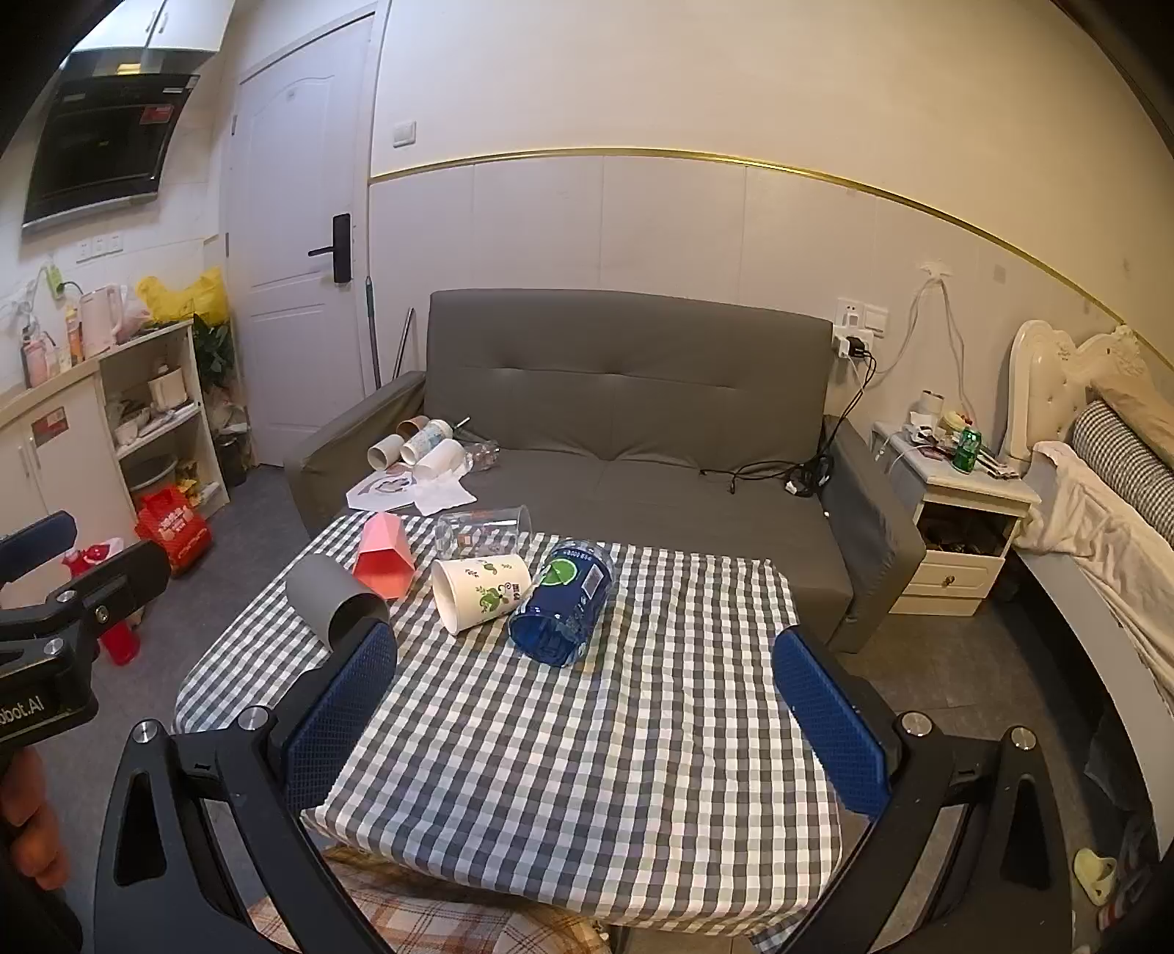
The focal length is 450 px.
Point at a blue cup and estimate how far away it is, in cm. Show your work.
Position in the image: (566, 602)
Edge pixels: (534, 583), (598, 621)
Size in pixels = sqrt((598 - 534)^2 + (621 - 583)^2) = 74 px
True size ≈ 6.6 cm
Distance from the camera = focal length * true size / size in pixels = 450 * 6.6 / 74 = 40.1 cm
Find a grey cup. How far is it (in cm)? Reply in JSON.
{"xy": [331, 591], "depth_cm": 34.7}
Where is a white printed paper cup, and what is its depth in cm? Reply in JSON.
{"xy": [481, 591], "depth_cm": 39.2}
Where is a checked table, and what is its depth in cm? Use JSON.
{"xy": [588, 771], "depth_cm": 29.0}
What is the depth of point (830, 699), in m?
0.077
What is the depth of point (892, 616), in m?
1.095
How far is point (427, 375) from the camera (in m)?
1.311
